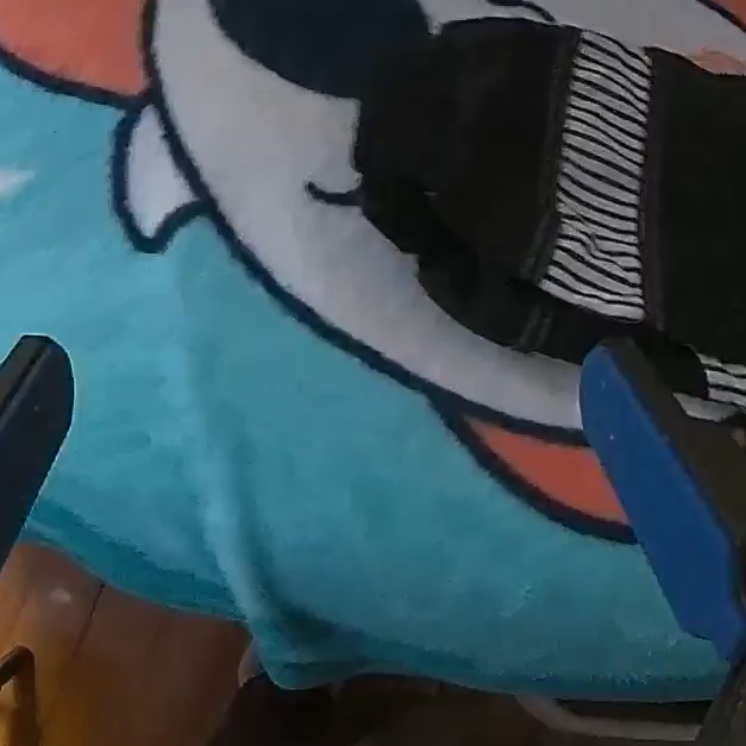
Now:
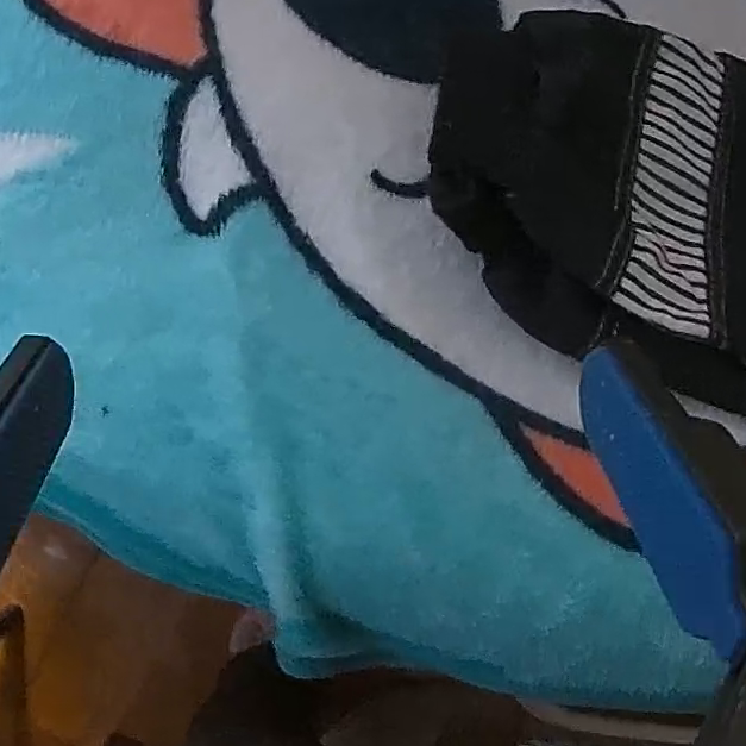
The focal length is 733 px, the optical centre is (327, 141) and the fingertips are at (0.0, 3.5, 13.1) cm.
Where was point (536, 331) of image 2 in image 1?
[472, 324]
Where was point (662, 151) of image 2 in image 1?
[587, 144]
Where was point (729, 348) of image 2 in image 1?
[667, 328]
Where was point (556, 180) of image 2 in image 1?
[479, 178]
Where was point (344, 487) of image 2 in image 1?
[296, 484]
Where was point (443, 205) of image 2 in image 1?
[371, 209]
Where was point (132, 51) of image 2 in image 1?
[80, 86]
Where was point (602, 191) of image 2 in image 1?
[527, 185]
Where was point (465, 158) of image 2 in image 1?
[391, 165]
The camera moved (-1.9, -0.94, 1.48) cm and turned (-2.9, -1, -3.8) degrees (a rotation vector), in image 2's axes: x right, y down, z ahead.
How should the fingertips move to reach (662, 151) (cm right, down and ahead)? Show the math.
Match in image 1: (587, 144)
Lens distortion: too large to triangulate
Depth by eye ≈ 25.2 cm
Right of the camera ≈ 12.4 cm
Down from the camera ≈ 0.4 cm
From the fingertips = (right, down, depth) - fingertips = (12.4, 0.4, 25.2) - (0.0, 3.5, 13.1) = (12.4, -3.1, 12.1) cm
Would closing now pinch that exact spot? no
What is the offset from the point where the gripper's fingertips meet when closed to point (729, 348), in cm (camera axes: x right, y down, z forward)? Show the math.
Match in image 1: (667, 328)
Lens distortion: too large to triangulate
Depth by eye ≈ 22.6 cm
Right of the camera ≈ 14.4 cm
Down from the camera ≈ 7.4 cm
From the fingertips = (right, down, depth) - fingertips = (14.4, 7.4, 22.6) - (0.0, 3.5, 13.1) = (14.4, 3.9, 9.5) cm
Would closing now pinch that exact spot? no
